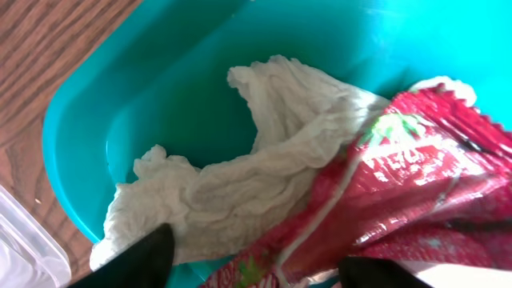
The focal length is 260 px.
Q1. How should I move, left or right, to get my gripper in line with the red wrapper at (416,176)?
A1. right

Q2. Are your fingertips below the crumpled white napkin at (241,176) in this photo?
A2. yes

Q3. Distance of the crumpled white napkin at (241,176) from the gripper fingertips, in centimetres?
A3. 2.5

